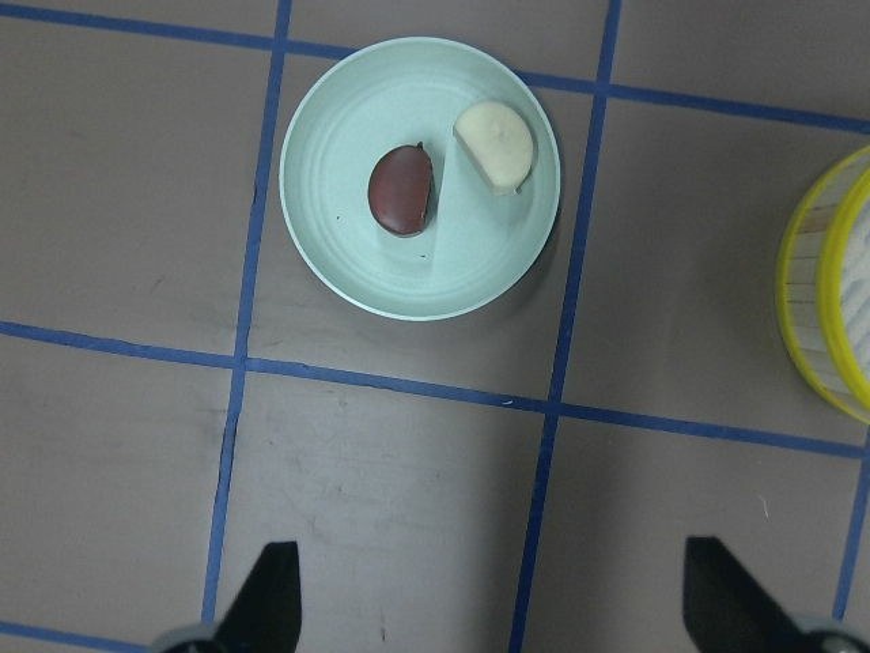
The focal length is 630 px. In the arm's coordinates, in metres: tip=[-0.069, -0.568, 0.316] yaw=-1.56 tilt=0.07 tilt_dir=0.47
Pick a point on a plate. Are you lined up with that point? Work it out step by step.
Plate: pixel (400, 91)
Where the gripper would land: (468, 385)
Gap right in the image ≈ -0.048 m
Gap up in the image ≈ 0.219 m
Image right, in the arm's axes = (cos(yaw), sin(yaw)) = (cos(-1.56), sin(-1.56)) = (0.011, -1.000)
Image up, in the arm's axes = (-sin(yaw), cos(yaw)) = (1.000, 0.011)
Move = gap right * image right + gap up * image up = -0.048 * (0.011, -1.000) + 0.219 * (1.000, 0.011) = (0.218, 0.050) m
Target = tip + move = (-0.069, -0.568) + (0.218, 0.050) = (0.149, -0.518) m
Length of the move = sqrt(0.218^2 + 0.050^2) = 0.224 m
Lined up (within 0.02 m)? 0.224 >= 0.02, so no
